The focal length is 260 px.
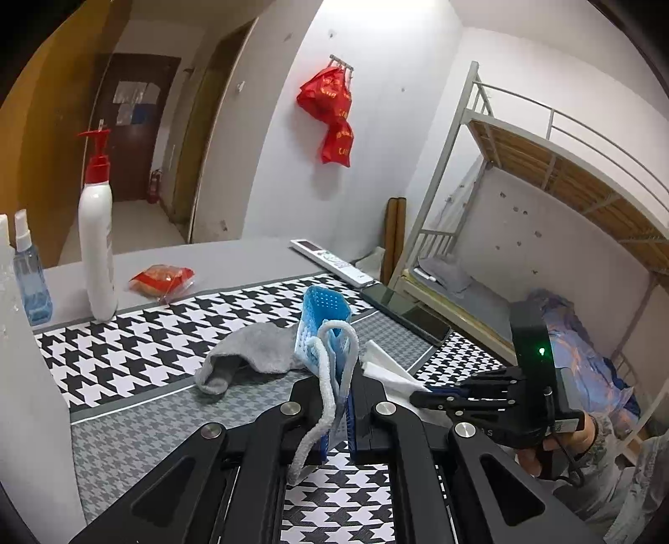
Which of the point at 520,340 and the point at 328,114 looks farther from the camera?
the point at 328,114

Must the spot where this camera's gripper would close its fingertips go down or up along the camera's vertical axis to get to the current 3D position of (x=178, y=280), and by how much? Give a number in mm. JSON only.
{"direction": "up", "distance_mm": 48}

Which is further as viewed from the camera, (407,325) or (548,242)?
(548,242)

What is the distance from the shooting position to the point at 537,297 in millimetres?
1588

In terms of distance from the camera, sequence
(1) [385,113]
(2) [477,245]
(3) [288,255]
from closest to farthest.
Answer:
1. (3) [288,255]
2. (1) [385,113]
3. (2) [477,245]

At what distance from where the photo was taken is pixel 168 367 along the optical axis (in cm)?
19.7

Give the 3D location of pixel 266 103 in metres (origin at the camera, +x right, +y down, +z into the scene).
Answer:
(-0.370, -0.990, 1.059)

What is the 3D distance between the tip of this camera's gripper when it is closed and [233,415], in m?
0.12

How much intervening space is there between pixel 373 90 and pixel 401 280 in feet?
4.29

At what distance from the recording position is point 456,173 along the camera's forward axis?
1.96 meters

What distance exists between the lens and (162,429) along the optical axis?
14.4 cm

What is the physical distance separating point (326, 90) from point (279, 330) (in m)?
1.29

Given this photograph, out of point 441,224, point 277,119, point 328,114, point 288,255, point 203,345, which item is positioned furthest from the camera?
point 441,224

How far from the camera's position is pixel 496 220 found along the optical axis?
1824 millimetres

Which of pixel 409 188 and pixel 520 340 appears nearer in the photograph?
pixel 520 340

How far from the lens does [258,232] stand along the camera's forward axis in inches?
55.15

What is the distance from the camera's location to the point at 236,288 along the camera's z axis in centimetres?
34.8

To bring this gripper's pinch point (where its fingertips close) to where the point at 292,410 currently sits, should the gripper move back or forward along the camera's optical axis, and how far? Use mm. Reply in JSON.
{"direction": "back", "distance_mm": 54}

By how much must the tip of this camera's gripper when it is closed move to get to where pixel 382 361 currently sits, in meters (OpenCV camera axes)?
(0.050, 0.042, 0.142)

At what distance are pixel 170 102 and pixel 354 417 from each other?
12.876 ft

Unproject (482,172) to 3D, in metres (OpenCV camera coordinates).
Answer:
(1.265, -1.031, 1.798)

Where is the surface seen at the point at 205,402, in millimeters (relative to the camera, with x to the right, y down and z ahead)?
(-112, 94, 184)

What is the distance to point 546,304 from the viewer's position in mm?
1440

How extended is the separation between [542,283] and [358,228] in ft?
5.42

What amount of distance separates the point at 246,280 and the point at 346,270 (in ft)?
0.62

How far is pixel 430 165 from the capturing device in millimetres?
2115

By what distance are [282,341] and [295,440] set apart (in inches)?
7.96
